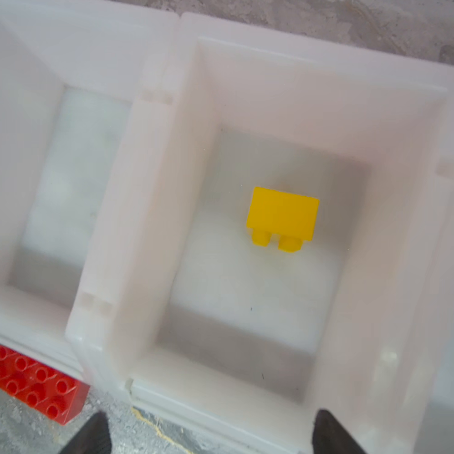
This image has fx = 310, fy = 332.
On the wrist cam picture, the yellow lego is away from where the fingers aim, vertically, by 4 centimetres up.
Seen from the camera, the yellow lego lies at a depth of 15 centimetres.
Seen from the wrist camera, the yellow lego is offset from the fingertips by 4 centimetres right.
